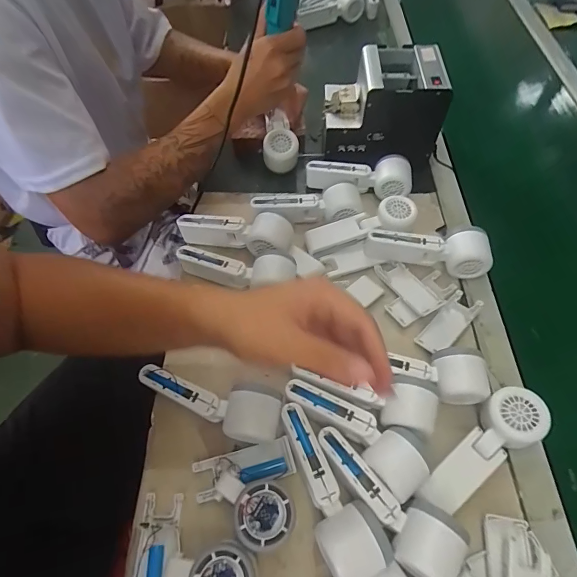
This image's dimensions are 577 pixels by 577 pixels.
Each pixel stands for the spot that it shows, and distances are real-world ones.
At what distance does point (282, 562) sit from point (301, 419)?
0.441 feet

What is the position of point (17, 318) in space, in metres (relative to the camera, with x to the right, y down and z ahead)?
(-0.231, 0.026, 0.322)

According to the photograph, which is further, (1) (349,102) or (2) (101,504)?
(1) (349,102)

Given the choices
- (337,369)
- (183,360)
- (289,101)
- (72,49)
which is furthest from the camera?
(289,101)

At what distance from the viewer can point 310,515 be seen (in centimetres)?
39.0

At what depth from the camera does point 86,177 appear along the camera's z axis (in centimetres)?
48.2

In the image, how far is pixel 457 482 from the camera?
388 mm

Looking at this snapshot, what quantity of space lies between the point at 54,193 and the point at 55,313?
23.0cm

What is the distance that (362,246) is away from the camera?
1.831 feet

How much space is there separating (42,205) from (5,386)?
0.84 m

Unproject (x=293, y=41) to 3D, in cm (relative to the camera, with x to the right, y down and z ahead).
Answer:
(0.7, -32.5, 49.6)

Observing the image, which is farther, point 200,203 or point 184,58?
point 184,58

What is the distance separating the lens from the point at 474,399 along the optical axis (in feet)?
1.43

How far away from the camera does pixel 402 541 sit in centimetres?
35.5

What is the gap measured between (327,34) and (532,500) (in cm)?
105.5

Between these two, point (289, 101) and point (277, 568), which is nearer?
point (277, 568)

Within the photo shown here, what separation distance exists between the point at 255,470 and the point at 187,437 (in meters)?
0.09

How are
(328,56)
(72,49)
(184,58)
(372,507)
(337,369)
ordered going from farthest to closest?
(328,56)
(184,58)
(72,49)
(372,507)
(337,369)

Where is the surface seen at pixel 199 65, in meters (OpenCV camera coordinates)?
(-0.190, -0.475, 0.806)

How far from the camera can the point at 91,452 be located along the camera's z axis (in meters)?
0.50

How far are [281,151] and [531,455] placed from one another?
21.18 inches

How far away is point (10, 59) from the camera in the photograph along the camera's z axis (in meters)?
0.41

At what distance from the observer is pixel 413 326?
1.668ft
